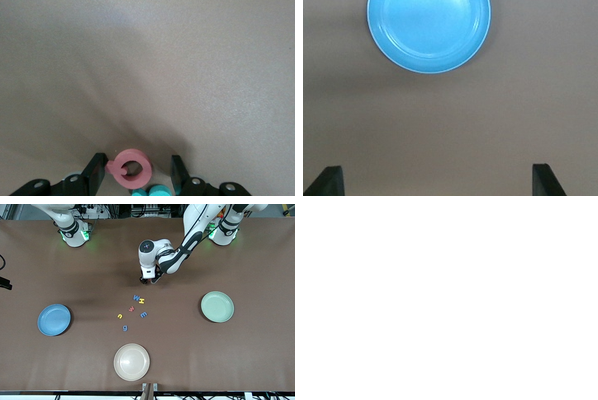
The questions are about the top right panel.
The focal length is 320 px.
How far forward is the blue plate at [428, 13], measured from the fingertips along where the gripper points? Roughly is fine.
I'd say 38 centimetres.
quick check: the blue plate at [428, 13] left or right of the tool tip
Left for the blue plate at [428, 13].
